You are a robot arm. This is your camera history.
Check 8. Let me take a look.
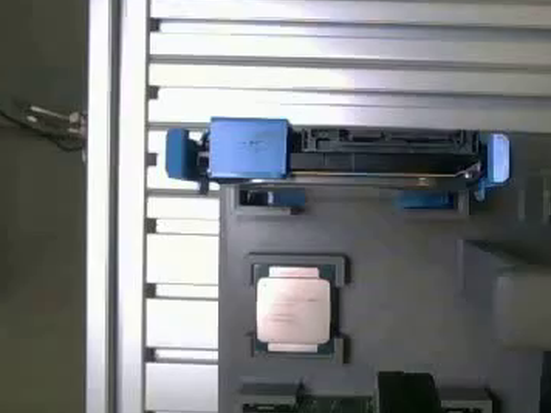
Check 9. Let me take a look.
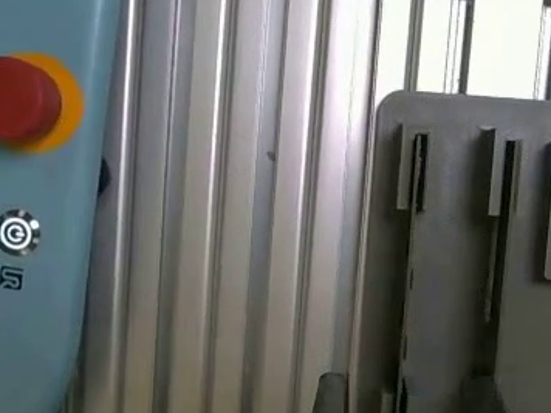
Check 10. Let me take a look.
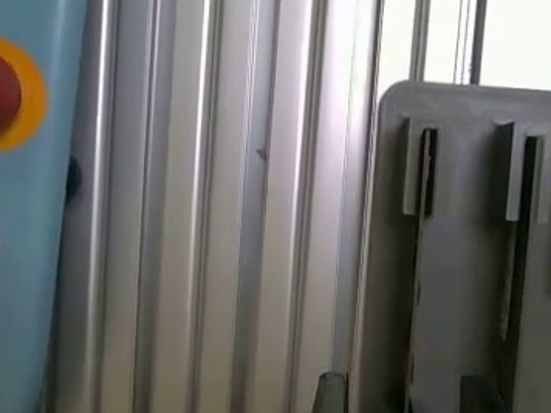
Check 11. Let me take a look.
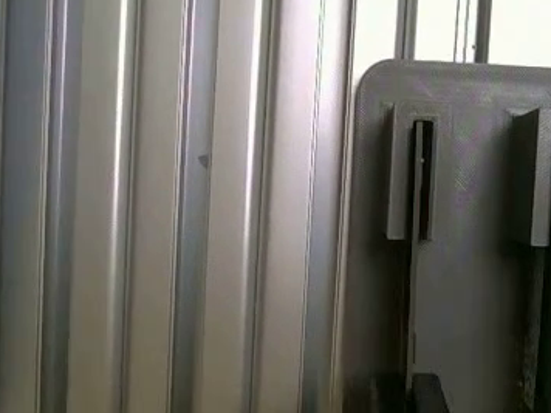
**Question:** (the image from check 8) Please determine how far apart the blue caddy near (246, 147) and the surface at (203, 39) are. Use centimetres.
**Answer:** 19.1cm.

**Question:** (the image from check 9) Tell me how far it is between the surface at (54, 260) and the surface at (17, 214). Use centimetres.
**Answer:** 2.2cm.

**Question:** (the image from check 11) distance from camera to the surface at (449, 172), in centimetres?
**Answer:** 17.1cm.

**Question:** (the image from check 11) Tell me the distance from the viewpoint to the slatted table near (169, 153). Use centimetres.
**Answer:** 18.9cm.

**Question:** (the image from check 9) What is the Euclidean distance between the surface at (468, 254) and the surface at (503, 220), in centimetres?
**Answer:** 2.8cm.

